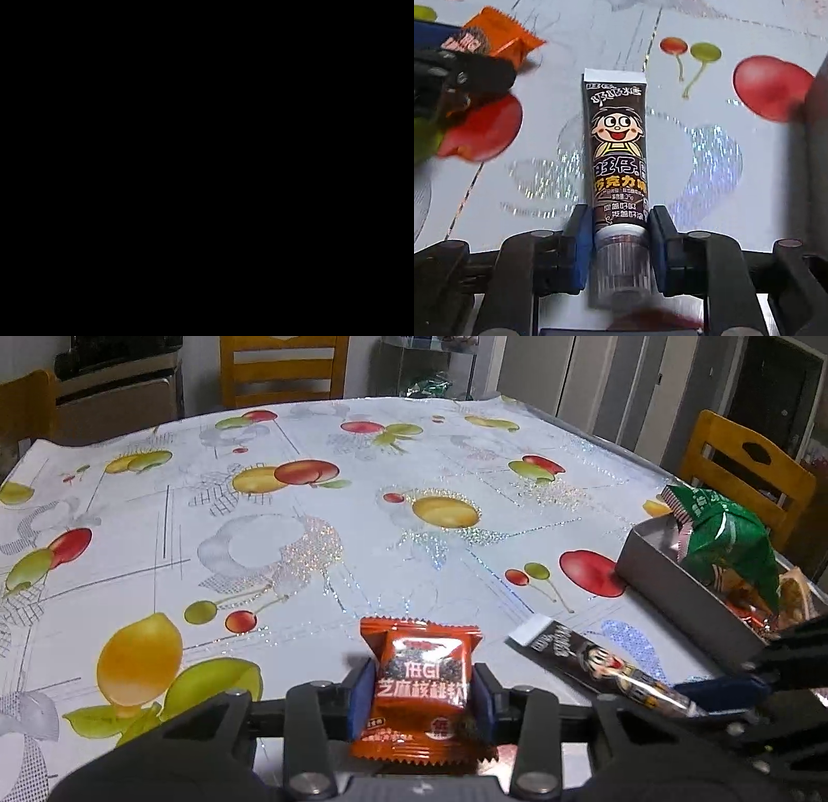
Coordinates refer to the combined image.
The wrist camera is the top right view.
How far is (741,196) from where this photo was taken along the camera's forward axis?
18.9 centimetres

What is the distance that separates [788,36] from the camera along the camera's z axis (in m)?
0.259

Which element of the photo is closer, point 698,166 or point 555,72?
point 698,166

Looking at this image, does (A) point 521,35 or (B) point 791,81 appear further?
(B) point 791,81

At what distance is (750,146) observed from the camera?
205 mm

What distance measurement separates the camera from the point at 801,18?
0.893ft

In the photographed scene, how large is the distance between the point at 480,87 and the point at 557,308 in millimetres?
108

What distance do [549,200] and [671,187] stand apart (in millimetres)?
56

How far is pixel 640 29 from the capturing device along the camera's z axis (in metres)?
0.255

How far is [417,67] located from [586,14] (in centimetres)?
15.3

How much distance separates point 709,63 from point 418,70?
0.553 feet

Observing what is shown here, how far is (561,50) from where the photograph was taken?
242mm

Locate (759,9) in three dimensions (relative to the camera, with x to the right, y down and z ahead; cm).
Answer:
(10.3, -11.5, 27.6)

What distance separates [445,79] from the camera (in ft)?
0.476

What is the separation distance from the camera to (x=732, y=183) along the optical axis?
19.2 cm

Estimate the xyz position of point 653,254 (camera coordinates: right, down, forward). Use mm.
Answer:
(10, 26, 123)

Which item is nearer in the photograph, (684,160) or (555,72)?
(684,160)

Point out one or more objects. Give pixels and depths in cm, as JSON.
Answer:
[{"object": "tube", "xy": [617, 148], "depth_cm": 15.9}]
